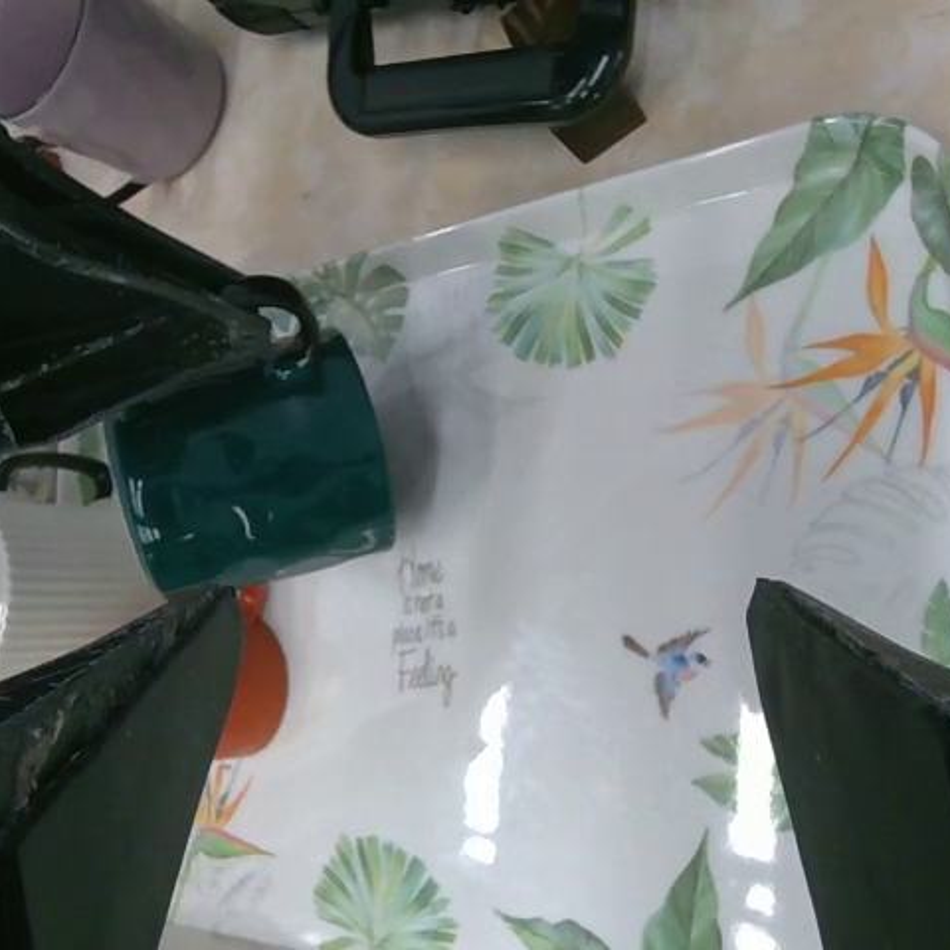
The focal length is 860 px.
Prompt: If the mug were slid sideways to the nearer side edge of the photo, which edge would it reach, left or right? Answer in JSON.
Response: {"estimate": "left"}

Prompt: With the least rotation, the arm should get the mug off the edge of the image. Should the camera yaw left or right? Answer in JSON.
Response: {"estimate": "right"}

